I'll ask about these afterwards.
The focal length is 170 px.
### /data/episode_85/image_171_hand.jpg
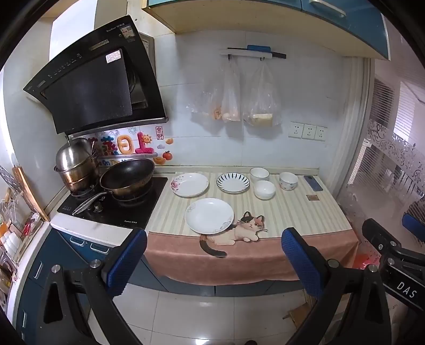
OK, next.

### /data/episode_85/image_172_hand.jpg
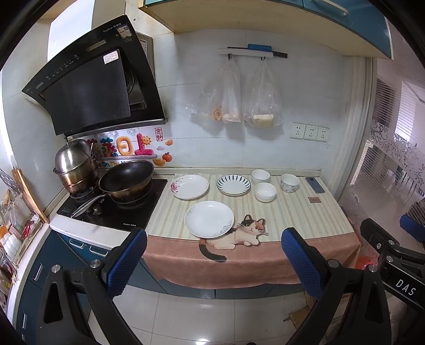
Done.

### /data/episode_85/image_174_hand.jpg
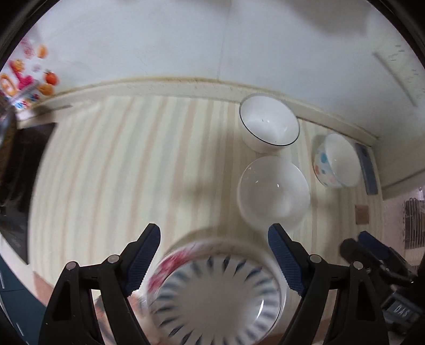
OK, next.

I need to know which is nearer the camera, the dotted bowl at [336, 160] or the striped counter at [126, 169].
the striped counter
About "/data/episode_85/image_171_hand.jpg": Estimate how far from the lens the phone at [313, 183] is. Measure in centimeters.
87.8 centimeters
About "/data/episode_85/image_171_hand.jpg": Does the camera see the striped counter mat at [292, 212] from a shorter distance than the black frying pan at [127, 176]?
yes
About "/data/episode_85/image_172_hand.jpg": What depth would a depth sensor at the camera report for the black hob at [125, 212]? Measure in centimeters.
70.8 centimeters
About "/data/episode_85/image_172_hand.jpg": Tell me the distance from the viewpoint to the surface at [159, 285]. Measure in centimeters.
78.5 centimeters
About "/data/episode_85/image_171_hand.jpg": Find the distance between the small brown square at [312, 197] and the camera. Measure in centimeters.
77.0 centimeters
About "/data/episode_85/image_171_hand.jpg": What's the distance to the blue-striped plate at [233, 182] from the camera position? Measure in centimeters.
91.6 centimeters
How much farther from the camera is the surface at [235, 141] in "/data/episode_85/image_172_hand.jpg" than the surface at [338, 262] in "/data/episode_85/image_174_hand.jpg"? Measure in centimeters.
64.1 centimeters
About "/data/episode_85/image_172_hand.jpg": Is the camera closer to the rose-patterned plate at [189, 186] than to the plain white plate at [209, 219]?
no
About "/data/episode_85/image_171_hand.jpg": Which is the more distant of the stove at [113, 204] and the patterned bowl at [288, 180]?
the patterned bowl
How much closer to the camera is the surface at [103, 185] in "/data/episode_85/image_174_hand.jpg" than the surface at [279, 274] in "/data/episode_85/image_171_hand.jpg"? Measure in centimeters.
32.0 centimeters
